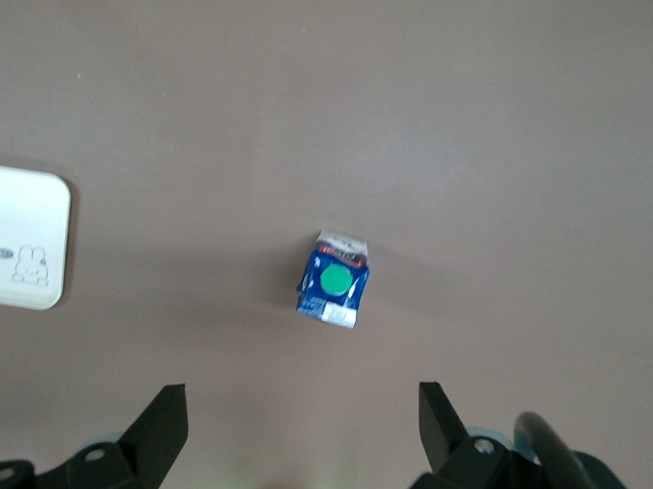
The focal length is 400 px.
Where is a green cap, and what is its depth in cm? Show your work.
Location: (337, 279)
Edges: (320, 280), (352, 280)
Size in the image = 352 - 320 = 32 px
Actual size ≈ 3.7 cm
Depth = focal length · actual size / size in the image = 400 · 3.7 / 32 = 46.2 cm
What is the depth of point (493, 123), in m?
0.609
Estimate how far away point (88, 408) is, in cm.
67.4
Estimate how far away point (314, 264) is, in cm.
47.3
